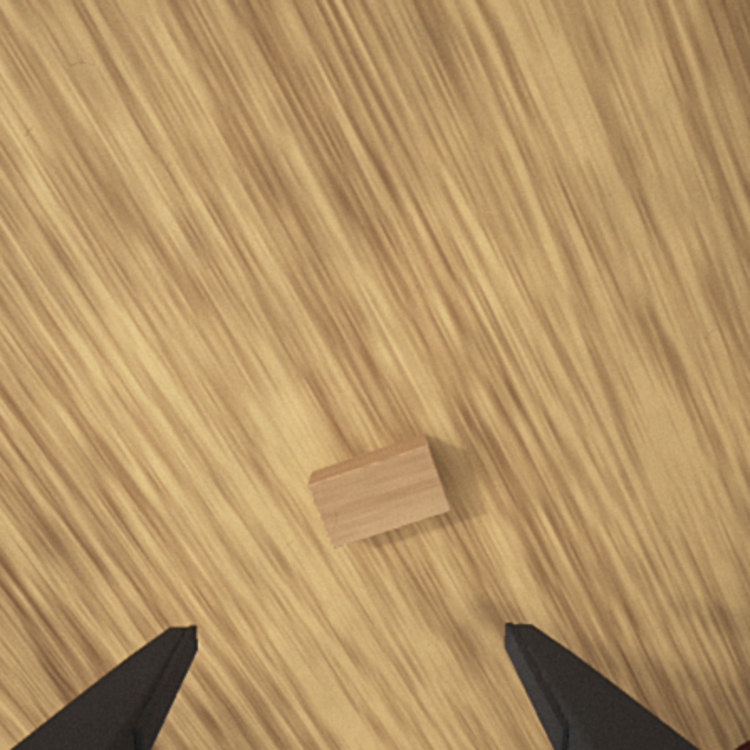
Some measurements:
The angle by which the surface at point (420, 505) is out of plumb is 90°.
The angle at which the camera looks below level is 81°.
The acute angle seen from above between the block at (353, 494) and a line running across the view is 20°.
